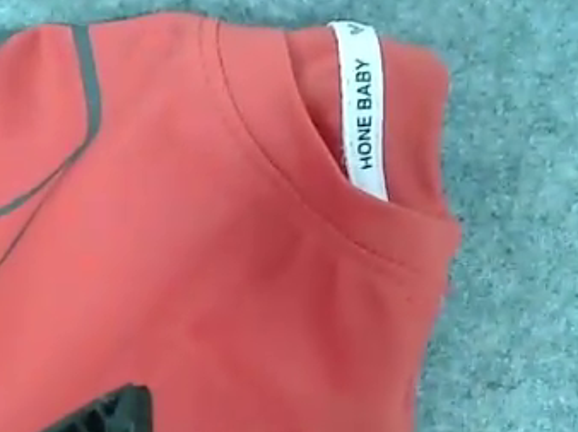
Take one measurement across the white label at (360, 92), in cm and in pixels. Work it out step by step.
Real size ≈ 4.3 cm
Edge pixels: (353, 22), (372, 195)
Apparent size = sqrt((372 - 353)^2 + (195 - 22)^2) = 174 px
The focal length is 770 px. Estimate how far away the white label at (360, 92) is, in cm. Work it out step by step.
Depth = focal length * real size / apparent size = 770 * 4.3 / 174 = 19.0 cm
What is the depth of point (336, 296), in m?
0.200
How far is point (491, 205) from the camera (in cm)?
22.7
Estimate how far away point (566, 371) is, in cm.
23.3
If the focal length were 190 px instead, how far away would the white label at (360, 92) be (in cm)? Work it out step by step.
Depth = focal length * real size / apparent size = 190 * 4.3 / 174 = 4.7 cm
